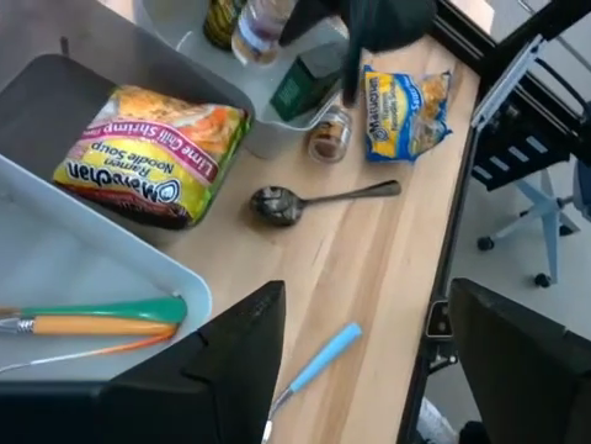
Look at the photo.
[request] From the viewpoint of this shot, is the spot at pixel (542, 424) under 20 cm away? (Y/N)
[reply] Y.
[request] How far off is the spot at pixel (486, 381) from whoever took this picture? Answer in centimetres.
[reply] 8.2 cm.
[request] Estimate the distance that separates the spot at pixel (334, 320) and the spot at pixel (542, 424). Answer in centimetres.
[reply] 34.7 cm.
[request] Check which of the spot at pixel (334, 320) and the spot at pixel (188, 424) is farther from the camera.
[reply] The spot at pixel (334, 320).
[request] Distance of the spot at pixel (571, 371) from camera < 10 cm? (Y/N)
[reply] Y.
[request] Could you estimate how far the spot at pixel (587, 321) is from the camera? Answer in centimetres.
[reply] 178.6 cm.
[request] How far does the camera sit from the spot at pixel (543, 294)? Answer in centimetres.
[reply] 171.7 cm.
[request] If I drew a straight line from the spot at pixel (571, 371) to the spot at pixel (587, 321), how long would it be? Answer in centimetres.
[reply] 225.6 cm.
